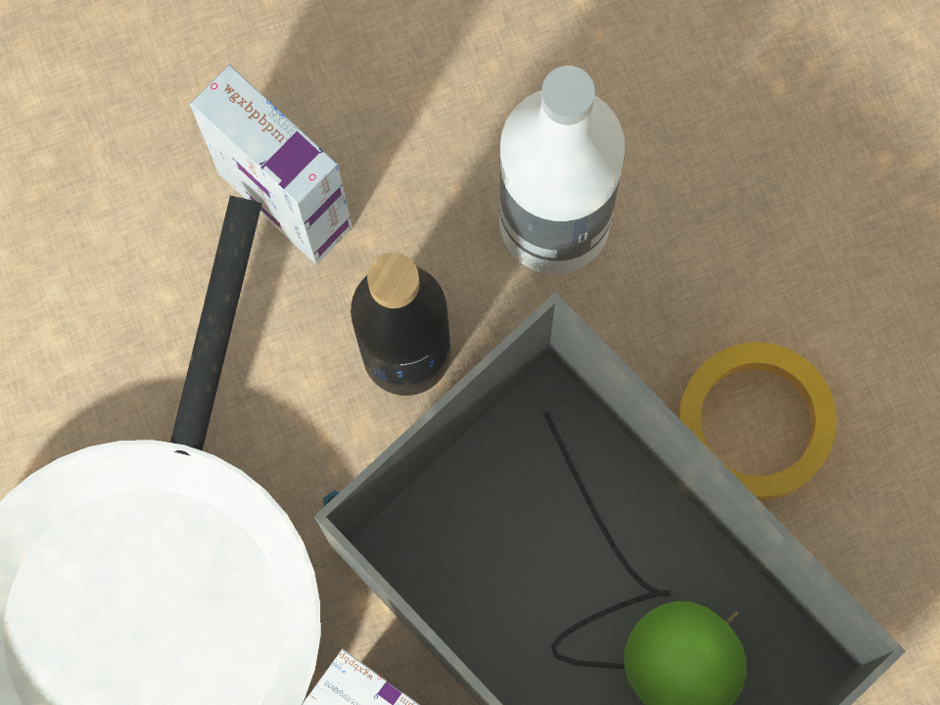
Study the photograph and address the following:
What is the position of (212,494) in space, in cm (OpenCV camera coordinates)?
(-17.1, 9.5, 164.3)

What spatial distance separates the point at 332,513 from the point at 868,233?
1.448 feet

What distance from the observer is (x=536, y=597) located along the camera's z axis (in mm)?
1640

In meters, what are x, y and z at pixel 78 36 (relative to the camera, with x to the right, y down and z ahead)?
(-0.272, -0.219, 1.719)

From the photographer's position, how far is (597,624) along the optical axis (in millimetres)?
1636

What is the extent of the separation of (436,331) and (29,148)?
35.5 cm

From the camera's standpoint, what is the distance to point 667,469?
163.2cm

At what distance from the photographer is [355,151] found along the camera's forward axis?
5.583ft

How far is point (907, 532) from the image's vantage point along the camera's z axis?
1.649m

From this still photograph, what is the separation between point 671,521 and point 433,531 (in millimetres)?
159

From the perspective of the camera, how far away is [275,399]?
1.670 meters

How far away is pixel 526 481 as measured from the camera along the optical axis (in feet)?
5.428

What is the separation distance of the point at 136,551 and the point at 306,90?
33.8 centimetres

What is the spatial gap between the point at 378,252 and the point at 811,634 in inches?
15.26

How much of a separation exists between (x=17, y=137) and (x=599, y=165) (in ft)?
1.477

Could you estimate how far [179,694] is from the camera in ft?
5.344

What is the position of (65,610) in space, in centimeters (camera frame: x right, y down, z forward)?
(-26.8, 17.1, 164.0)

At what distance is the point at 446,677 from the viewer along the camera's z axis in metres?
1.633
